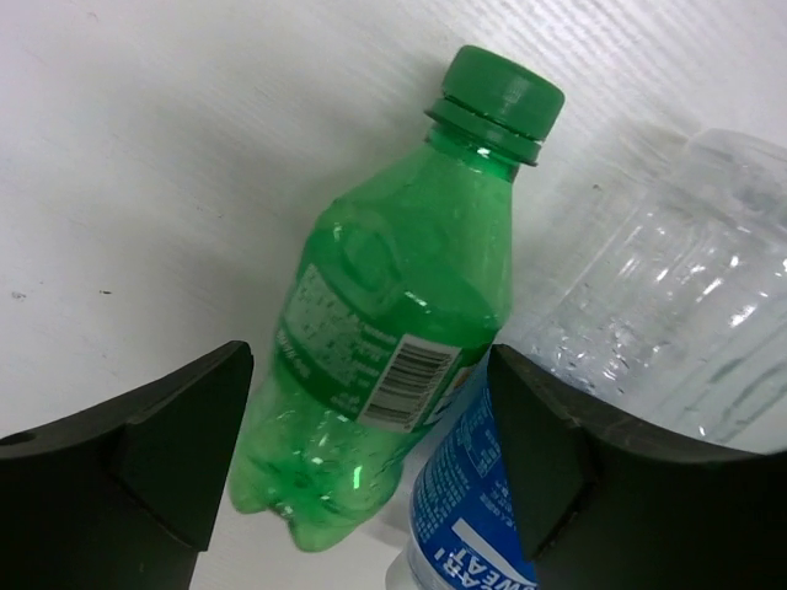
**Quick check: width of the green bottle?**
roughly 55 millimeters

**Compare the depth of the green bottle and the blue label. Which is farther?**
The blue label is further.

